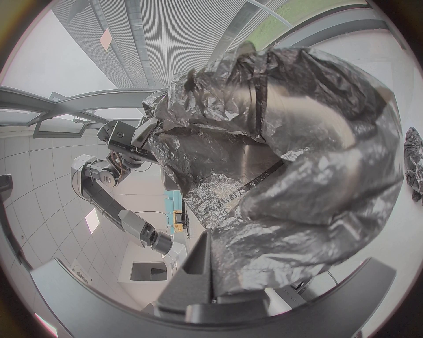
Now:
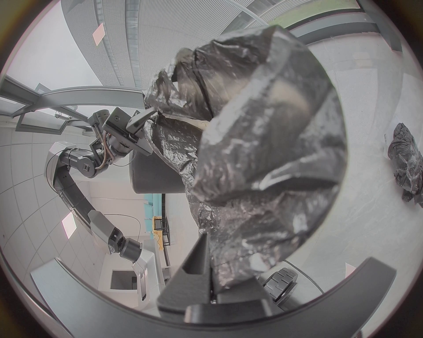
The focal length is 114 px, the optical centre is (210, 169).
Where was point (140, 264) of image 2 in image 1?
[172, 256]
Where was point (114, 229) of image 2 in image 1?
[146, 225]
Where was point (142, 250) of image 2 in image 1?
[173, 243]
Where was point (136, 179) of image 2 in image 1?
[167, 178]
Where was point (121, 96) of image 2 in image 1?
[139, 97]
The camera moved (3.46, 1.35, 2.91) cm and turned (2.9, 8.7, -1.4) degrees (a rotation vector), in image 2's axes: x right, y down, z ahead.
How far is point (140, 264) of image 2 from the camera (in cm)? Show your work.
In image 1: (172, 256)
Lens distortion: too large to triangulate
Estimated depth ~ 27.9 cm
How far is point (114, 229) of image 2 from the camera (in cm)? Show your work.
In image 1: (146, 225)
Lens distortion: too large to triangulate
Estimated depth ~ 31.3 cm
